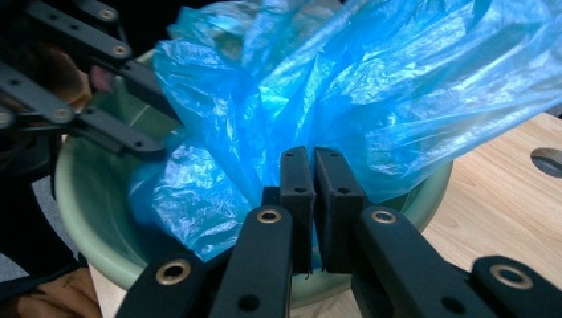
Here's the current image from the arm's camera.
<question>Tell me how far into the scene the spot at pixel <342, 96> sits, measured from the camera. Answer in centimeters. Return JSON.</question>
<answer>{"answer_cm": 13.2}</answer>
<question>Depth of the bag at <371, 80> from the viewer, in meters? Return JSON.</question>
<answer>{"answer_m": 0.129}</answer>
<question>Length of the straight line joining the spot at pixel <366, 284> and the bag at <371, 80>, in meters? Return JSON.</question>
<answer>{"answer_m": 0.092}</answer>
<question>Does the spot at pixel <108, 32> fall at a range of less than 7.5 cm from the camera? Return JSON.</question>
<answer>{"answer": false}</answer>
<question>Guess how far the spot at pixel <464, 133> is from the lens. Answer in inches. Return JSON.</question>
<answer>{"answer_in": 4.4}</answer>
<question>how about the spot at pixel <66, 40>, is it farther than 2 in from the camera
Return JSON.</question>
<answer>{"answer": true}</answer>
